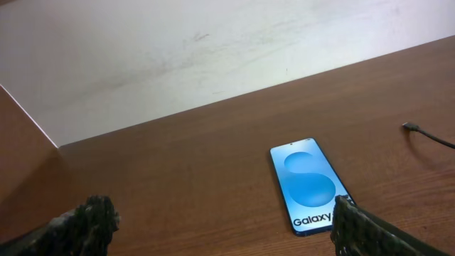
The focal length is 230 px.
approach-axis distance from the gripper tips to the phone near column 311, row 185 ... 16 cm
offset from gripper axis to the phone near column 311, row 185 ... right by 11 cm; down by 12 cm
